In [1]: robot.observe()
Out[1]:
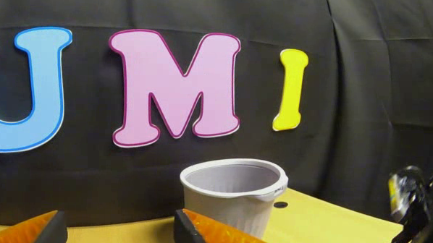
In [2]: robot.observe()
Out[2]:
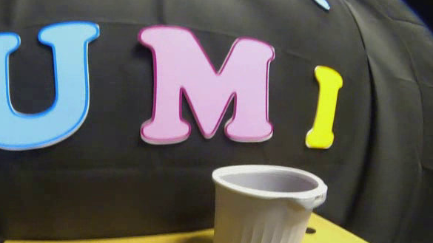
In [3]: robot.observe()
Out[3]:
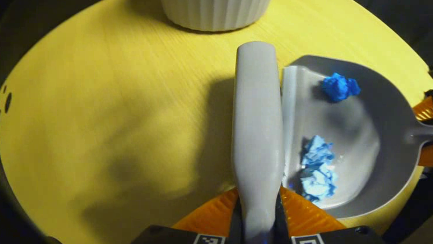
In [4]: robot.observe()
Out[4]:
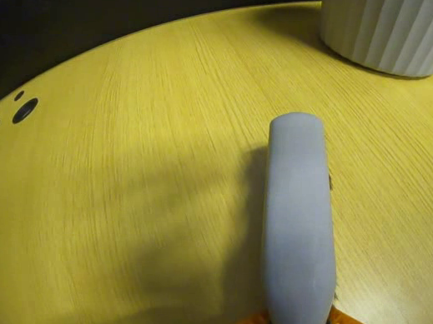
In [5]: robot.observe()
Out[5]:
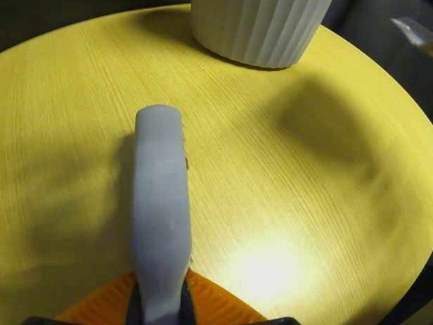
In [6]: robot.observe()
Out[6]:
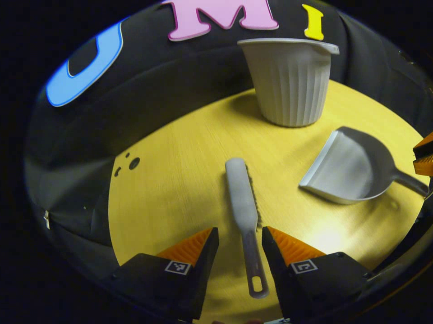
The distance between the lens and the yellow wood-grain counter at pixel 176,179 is 32.0 centimeters.
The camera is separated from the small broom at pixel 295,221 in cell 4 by 11.4 centimeters.
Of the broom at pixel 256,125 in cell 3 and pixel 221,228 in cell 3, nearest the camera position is pixel 221,228 in cell 3.
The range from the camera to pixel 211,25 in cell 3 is 22.0 centimeters.
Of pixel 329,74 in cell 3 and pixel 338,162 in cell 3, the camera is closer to pixel 338,162 in cell 3.
